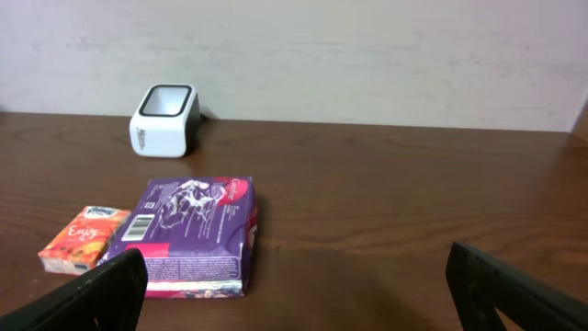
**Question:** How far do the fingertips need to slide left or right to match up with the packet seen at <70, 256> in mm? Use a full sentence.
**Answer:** The horizontal offset in the image from the tool tip to the packet seen at <70, 256> is 202 millimetres to the left.

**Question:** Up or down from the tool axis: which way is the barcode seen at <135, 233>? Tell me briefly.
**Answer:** Move the gripper down.

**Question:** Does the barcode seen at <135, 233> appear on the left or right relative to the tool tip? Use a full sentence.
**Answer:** Relative to the end effector, the barcode seen at <135, 233> falls on the left.

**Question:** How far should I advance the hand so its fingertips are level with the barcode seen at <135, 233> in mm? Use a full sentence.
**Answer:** The axial distance from the jaws to the barcode seen at <135, 233> is 137 millimetres.

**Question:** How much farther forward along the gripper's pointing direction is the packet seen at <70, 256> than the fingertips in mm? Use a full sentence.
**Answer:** Counting only the direction the gripper points, the packet seen at <70, 256> is ahead of the jaw tips by 136 millimetres.

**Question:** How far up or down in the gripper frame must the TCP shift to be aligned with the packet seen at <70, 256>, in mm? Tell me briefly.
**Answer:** The gripper should go 116 millimetres down.

